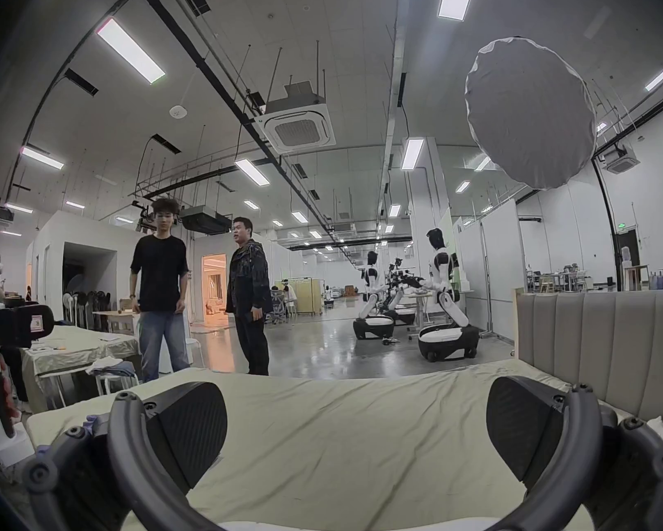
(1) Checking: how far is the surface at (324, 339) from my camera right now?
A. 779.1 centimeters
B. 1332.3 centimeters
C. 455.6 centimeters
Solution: C
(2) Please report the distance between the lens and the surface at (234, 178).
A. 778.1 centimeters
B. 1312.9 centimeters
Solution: A
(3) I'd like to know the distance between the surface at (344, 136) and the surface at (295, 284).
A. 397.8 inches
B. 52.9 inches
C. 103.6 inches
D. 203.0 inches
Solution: D
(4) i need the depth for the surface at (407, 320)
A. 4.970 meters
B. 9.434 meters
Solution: A
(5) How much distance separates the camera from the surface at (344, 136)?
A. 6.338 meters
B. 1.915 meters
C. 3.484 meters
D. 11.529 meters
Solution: A
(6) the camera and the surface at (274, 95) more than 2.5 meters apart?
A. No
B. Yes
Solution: B
